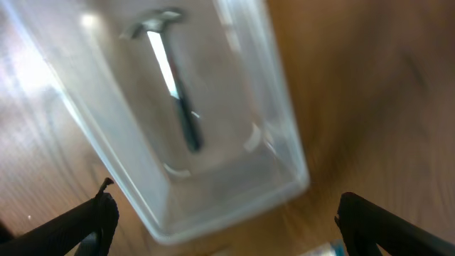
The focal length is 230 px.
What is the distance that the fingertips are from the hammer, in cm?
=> About 25.7cm.
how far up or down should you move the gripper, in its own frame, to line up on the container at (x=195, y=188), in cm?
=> 16.3cm down.
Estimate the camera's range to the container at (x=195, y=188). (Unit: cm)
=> About 35.6cm.
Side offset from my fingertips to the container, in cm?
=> 4.8cm to the left.
